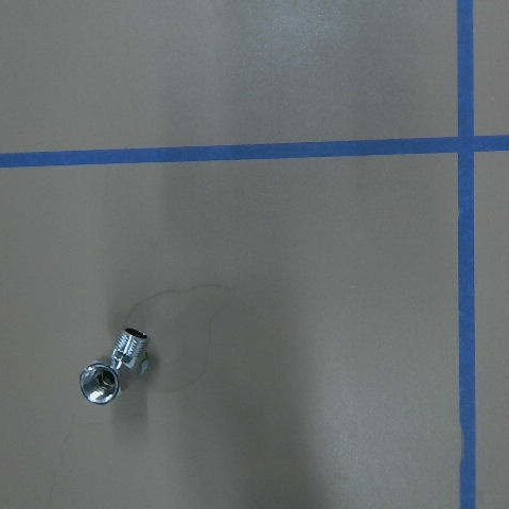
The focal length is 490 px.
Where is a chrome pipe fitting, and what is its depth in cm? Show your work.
Position in the image: (104, 379)
Opposite edges: (87, 399), (147, 336)
Size in the image = √((147 - 87)² + (399 - 336)²) = 87 px
Real size ≈ 5.0 cm
Distance from the camera = focal length × real size / size in the image = 490 × 5.0 / 87 = 28.2 cm
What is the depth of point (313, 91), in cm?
32.8
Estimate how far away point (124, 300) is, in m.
0.34
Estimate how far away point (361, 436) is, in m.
0.33
